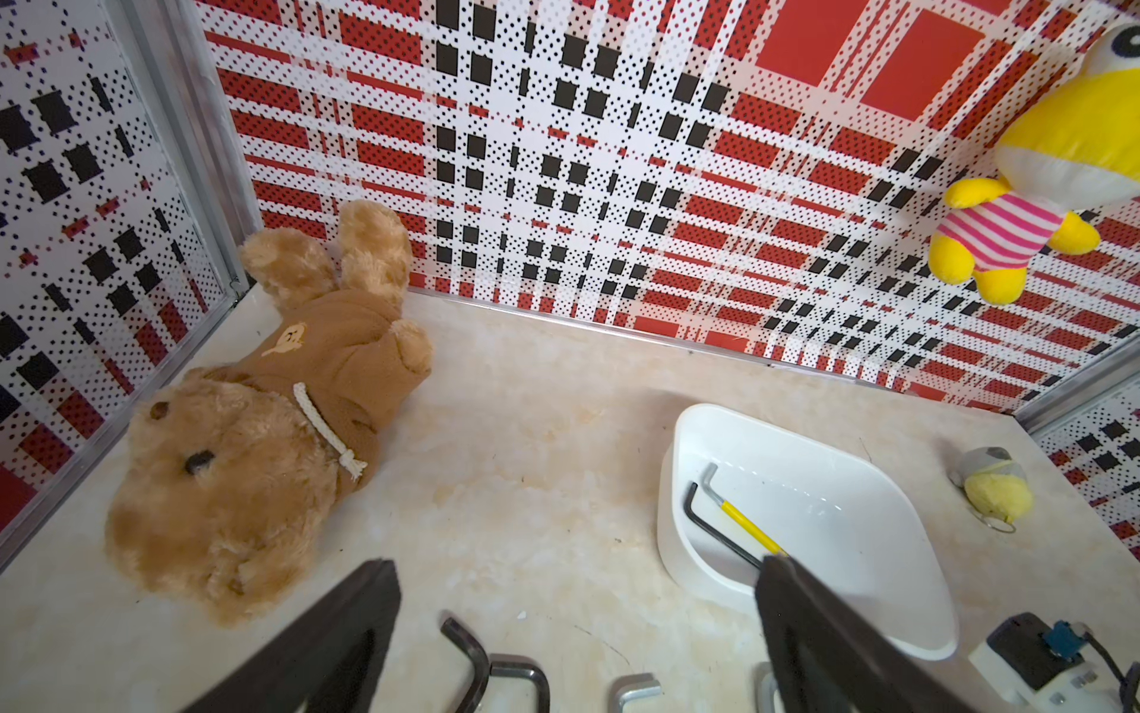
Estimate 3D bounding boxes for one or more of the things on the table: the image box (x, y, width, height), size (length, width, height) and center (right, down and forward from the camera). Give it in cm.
1. brown teddy bear: [105, 201, 327, 424], [28.9, 15.8, 12.8], [-19.7, 2.2, 31.6] cm

